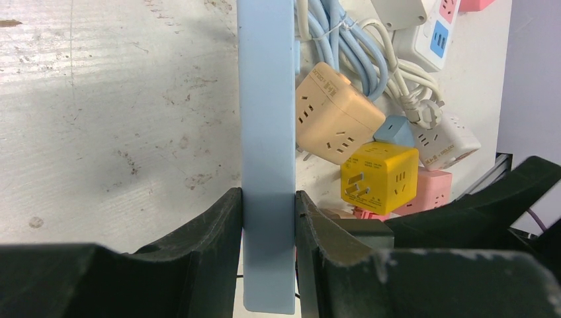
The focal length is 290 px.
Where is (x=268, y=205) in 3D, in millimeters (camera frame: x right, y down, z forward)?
(-5, 21, 140)

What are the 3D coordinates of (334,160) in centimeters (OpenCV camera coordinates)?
(4.7, -0.2, 24.2)

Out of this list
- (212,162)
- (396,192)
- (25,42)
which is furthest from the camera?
(396,192)

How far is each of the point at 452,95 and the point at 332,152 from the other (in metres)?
0.328

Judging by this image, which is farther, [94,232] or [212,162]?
[212,162]

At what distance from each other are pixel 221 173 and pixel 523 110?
0.697 meters

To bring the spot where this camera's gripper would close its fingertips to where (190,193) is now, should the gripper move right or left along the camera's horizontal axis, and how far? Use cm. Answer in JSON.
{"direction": "left", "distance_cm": 6.4}

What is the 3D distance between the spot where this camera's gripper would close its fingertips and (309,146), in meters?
0.084

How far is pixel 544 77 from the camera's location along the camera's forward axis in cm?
56.5

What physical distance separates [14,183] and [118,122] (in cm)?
6.4

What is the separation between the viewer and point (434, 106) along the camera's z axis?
325mm

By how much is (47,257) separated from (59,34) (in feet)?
0.589

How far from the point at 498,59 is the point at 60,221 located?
68.9 cm

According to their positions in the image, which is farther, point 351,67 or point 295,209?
point 351,67

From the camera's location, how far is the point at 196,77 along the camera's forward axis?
210 mm

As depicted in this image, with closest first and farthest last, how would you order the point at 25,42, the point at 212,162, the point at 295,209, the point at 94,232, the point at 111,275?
the point at 111,275 → the point at 295,209 → the point at 25,42 → the point at 94,232 → the point at 212,162

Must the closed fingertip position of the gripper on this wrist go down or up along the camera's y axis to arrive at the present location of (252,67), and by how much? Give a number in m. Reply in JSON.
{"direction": "up", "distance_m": 0.061}

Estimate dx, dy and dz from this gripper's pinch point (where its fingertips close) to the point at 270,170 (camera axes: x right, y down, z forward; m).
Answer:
(0.001, -0.013, -0.011)

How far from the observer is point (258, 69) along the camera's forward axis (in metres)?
0.133

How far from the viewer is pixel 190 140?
0.216 meters

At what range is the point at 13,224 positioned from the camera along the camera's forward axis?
0.164 m

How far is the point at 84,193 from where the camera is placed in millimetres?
181

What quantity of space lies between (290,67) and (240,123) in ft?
0.115

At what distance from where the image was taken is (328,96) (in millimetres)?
211

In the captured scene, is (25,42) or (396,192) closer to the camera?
(25,42)

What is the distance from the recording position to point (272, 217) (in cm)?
14.0

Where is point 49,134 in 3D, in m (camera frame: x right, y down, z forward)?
(-0.134, -0.016, 0.165)
